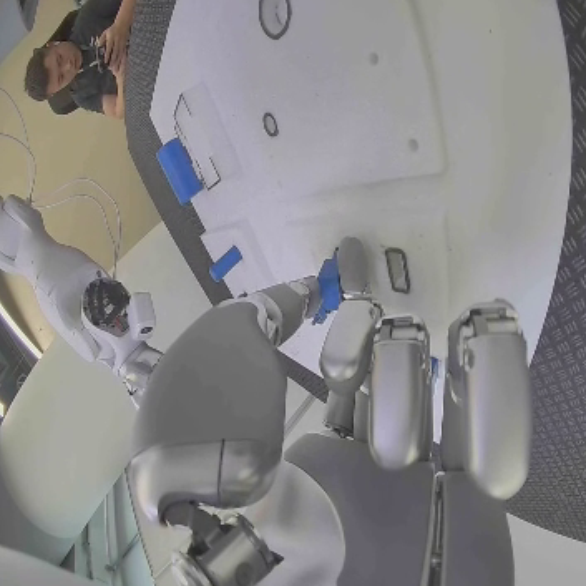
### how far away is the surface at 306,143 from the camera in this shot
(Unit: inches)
4 inches

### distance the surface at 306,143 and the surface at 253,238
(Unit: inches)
5 inches

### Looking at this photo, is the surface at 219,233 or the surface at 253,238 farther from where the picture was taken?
The surface at 219,233

